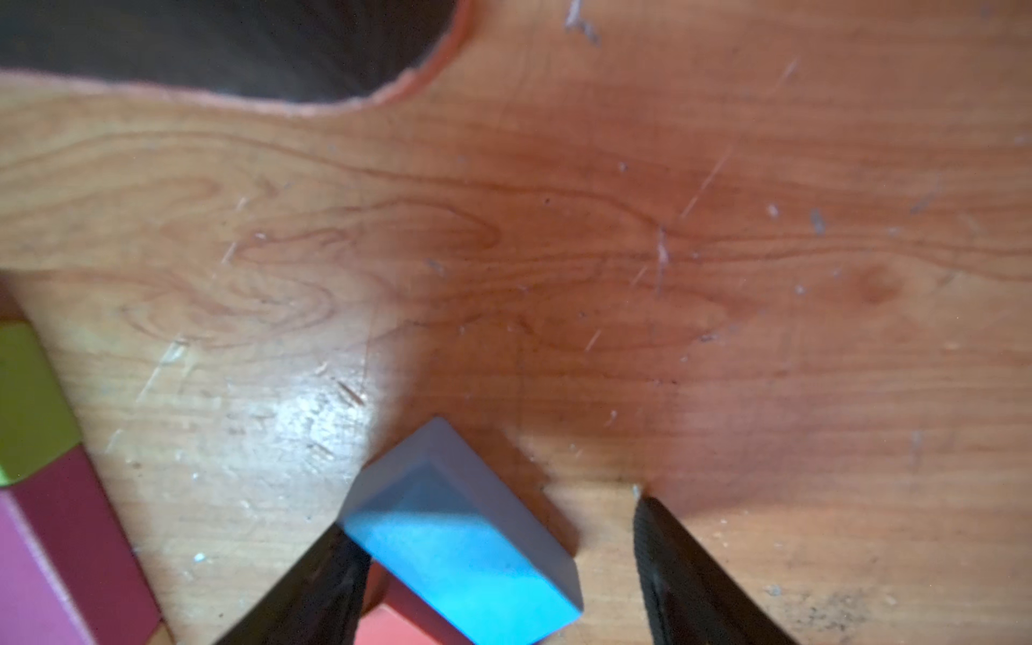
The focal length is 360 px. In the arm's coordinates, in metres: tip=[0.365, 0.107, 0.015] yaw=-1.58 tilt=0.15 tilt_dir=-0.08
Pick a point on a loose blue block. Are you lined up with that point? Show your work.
Loose blue block: at (463, 536)
Spot straight below the gripper: (508, 521)
Offset right in the picture ≈ -0.010 m
Offset up in the picture ≈ 0.009 m (measured in the arm's xy plane; from this camera angle, the point appears below the landing spot)
Picture right, in the arm's axes = (cos(yaw), sin(yaw)) = (cos(-1.58), sin(-1.58)) = (-0.009, -1.000)
Picture up, in the arm's axes = (-sin(yaw), cos(yaw)) = (1.000, -0.009)
Move = offset right * picture right + offset up * picture up = -0.010 * (-0.009, -1.000) + 0.009 * (1.000, -0.009) = (0.009, 0.010) m
Target = tip + move = (0.365, 0.107) + (0.009, 0.010) = (0.374, 0.117) m
Length of the move = sqrt(0.009^2 + 0.010^2) = 0.013 m
Lined up (within 0.02 m)? 0.013 < 0.02, so yes
